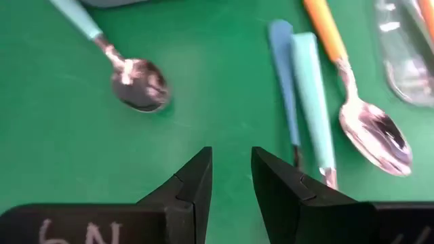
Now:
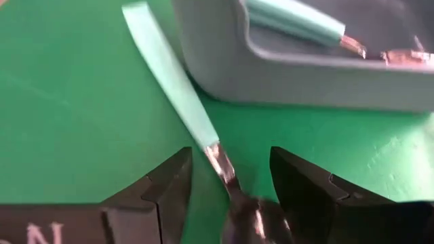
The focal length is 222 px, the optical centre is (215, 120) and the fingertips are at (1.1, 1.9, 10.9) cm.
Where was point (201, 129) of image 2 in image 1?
[86, 25]
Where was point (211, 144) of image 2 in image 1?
[96, 34]
